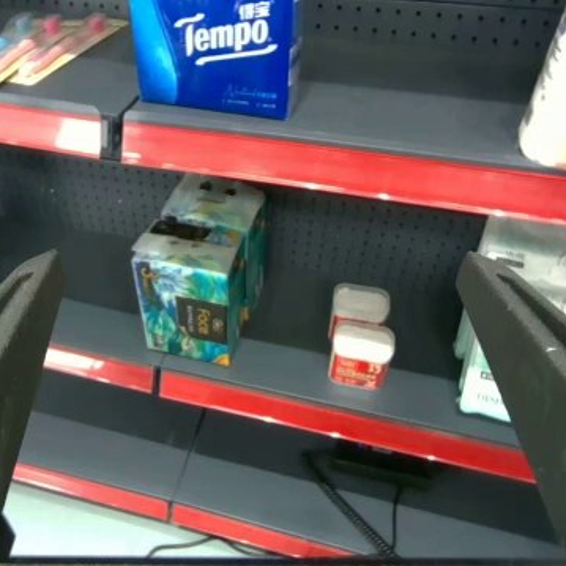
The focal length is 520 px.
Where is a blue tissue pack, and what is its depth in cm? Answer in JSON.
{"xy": [216, 46], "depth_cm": 47.4}
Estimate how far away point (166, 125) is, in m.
0.493
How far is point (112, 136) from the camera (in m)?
0.509
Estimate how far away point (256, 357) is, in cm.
77.5
